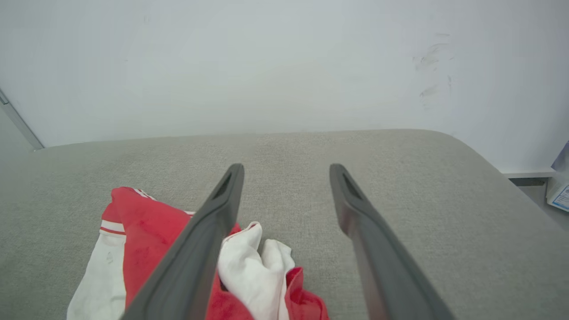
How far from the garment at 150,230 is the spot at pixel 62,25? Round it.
~75 cm
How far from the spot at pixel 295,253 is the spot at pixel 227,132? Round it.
~56 cm
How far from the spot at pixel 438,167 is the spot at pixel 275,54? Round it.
~47 cm
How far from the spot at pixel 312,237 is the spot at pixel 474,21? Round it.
~66 cm
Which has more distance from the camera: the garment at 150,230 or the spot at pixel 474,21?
The spot at pixel 474,21 is further away.
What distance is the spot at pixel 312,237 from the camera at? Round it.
Approximately 26 cm.
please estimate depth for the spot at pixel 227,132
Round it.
Close to 73 cm.
